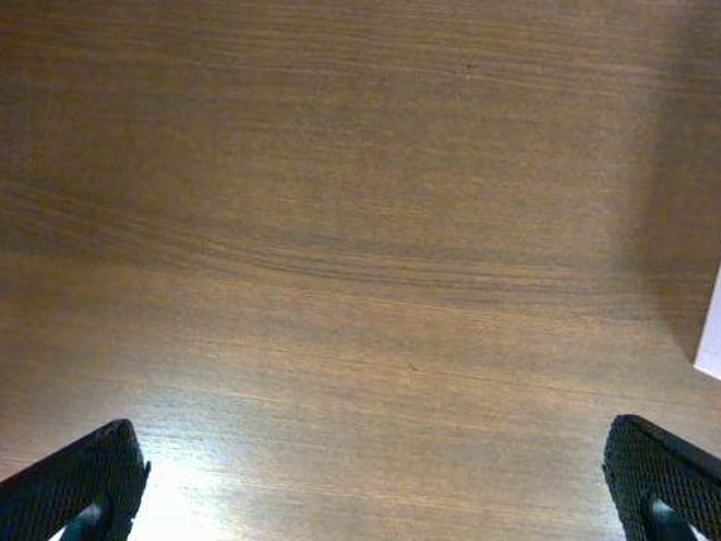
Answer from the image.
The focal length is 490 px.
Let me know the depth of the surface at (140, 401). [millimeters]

434

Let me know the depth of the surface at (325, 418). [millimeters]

410

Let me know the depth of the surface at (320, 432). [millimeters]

411

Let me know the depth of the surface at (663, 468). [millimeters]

75

